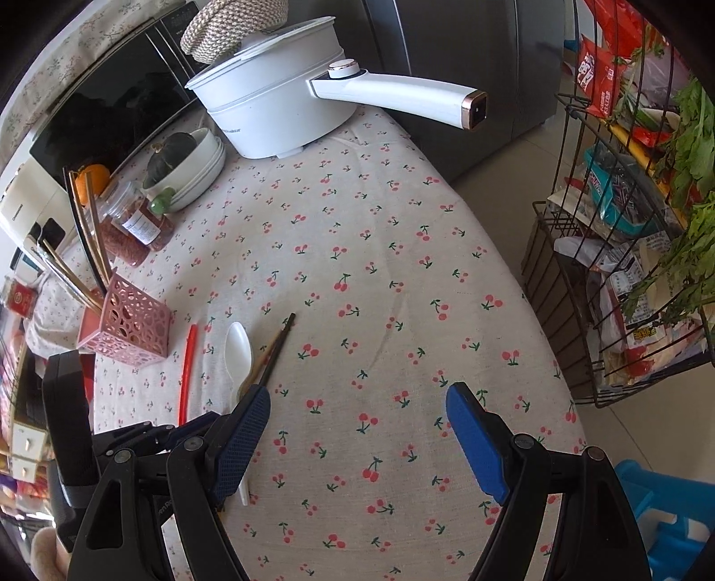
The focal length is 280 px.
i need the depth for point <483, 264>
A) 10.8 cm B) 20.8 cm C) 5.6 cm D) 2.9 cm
B
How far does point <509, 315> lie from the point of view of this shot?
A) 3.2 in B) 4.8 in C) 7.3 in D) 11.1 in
C
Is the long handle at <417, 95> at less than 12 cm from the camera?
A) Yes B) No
B
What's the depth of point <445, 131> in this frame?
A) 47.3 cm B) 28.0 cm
A
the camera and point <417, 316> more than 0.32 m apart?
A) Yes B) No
B
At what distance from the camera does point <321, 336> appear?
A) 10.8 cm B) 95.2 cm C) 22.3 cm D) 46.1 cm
C
